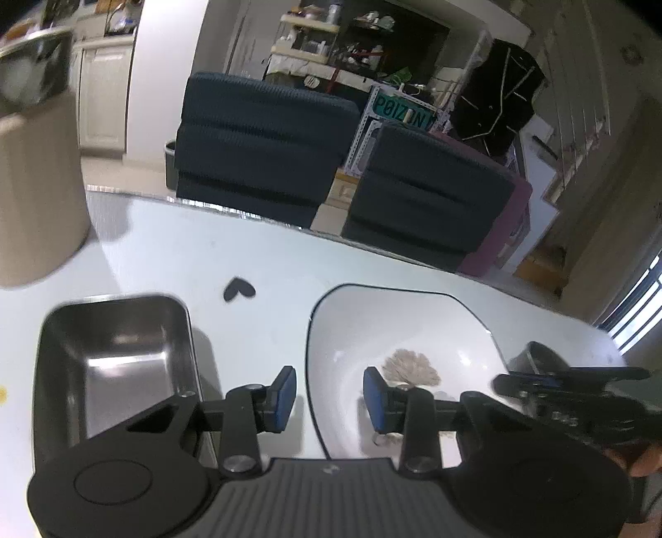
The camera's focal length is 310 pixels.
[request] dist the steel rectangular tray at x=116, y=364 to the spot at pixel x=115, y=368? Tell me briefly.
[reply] 0.003 meters or so.
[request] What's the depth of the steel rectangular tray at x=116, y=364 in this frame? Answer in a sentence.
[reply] The steel rectangular tray at x=116, y=364 sits about 0.181 meters away.
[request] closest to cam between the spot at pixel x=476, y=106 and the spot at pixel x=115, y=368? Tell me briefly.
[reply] The spot at pixel x=115, y=368, I think.
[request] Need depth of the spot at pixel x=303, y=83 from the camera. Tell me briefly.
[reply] Depth: 1.418 meters.
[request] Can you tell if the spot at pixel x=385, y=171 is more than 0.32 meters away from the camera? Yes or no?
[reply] yes
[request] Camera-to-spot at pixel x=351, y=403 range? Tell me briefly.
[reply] Roughly 0.216 meters.
